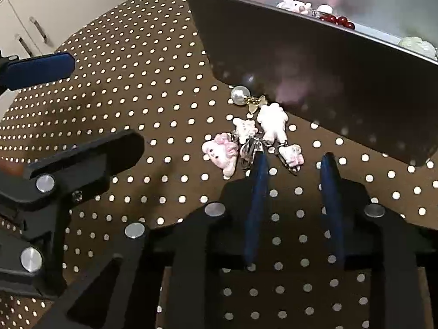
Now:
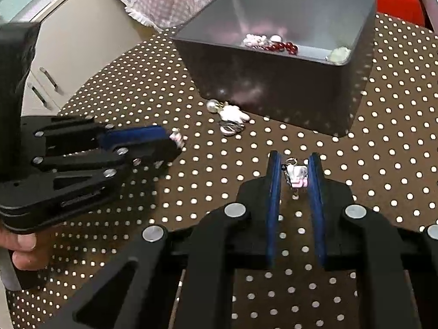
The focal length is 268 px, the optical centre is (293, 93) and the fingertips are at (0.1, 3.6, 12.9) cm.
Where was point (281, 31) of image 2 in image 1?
[332, 0]
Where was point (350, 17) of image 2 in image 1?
out of view
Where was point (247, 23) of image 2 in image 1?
out of view
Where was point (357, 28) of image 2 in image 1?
out of view
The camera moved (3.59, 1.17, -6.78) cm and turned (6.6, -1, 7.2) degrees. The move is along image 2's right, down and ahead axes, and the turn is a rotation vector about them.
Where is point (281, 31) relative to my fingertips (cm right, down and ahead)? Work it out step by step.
Same point in image 1: (332, 0)
Lens distortion: small
Corrected for the turn = (332, 0) rotated by (-6.6, 1, -7.2) degrees = (326, 29)
Shift in x = 326 - 281 = 45 px
Pixels from centre = 326 - 293 = 33 px
Depth = (focal length × move right - pixels from centre × move ahead) / shift = (268 × 3.59 - 33 × (-6.78)) / 45 = (962.12 - (-223.74)) / 45 = 1185.86 / 45 = 26.4 cm
Right of the camera = (x - centre x) × depth / focal length = (281 - 293) × 26.4 / 268 = -1.2 cm
Down from the camera = (y - centre y) × depth / focal length = (31 - 93) × 26.4 / 268 = -6.1 cm
From the fingertips = (right, down, depth) - fingertips = (-1.2, -6.1, 26.4) - (0.1, 3.6, 12.9) = (-1.3, -9.7, 13.5) cm
Is that point where the fingertips would close? no
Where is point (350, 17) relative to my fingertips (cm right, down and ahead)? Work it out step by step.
Same point in image 1: out of view, so can't triangulate
Depth ≈ 22.0 cm
Right of the camera ≈ 4.9 cm
Down from the camera ≈ -6.5 cm
From the fingertips = (right, down, depth) - fingertips = (4.9, -6.5, 22.0) - (0.1, 3.6, 12.9) = (4.8, -10.1, 9.1) cm
Is that point where the fingertips would close? no
